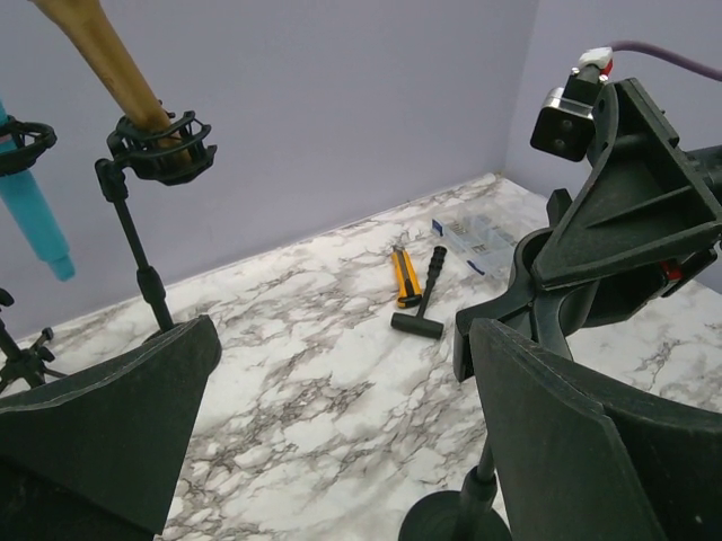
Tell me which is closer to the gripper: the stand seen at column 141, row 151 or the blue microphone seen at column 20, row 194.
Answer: Pretty sure it's the stand.
